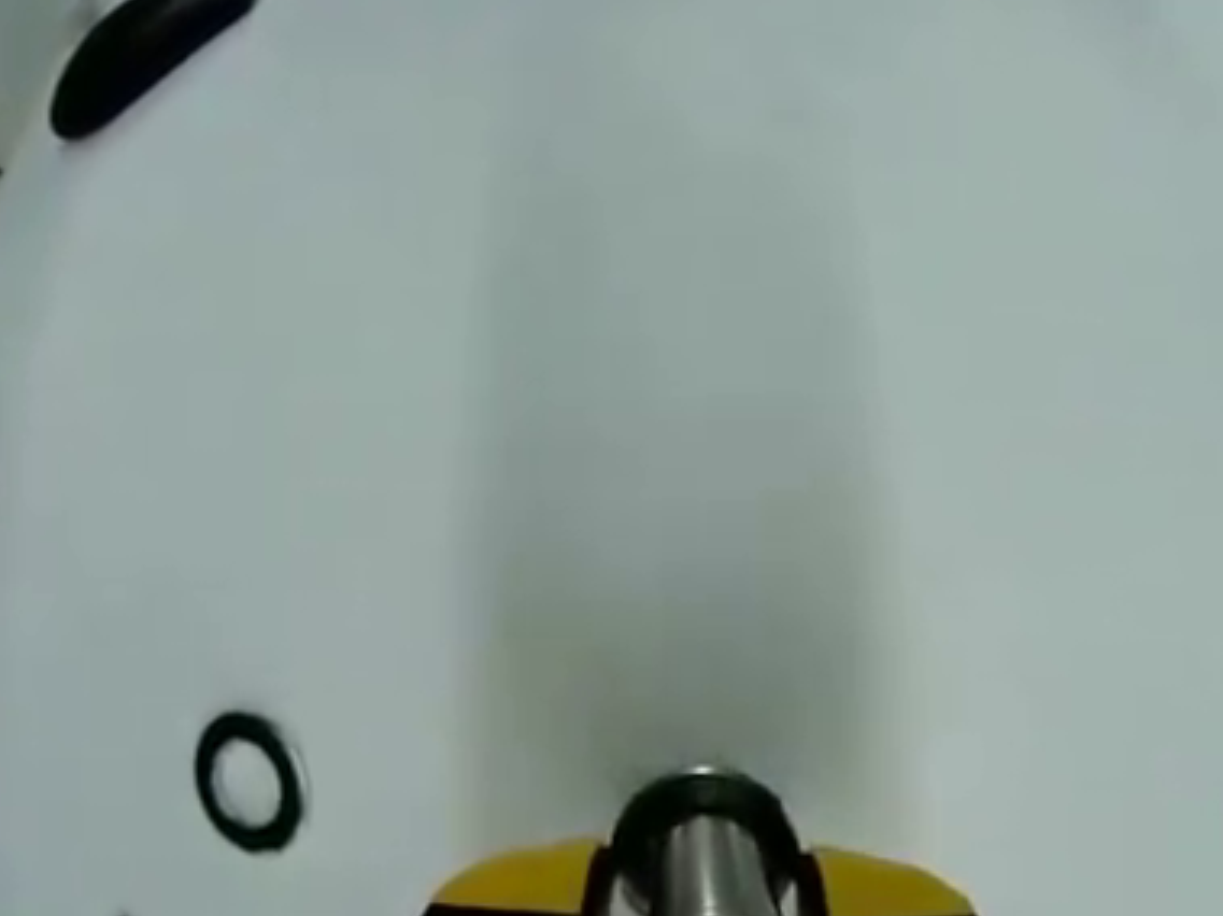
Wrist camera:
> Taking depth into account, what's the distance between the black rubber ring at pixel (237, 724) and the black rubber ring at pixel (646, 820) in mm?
The actual distance between the black rubber ring at pixel (237, 724) and the black rubber ring at pixel (646, 820) is close to 102 millimeters.
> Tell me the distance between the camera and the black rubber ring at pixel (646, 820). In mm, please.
The black rubber ring at pixel (646, 820) sits 126 millimeters from the camera.
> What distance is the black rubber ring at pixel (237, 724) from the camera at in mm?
The black rubber ring at pixel (237, 724) is at a depth of 138 millimeters.
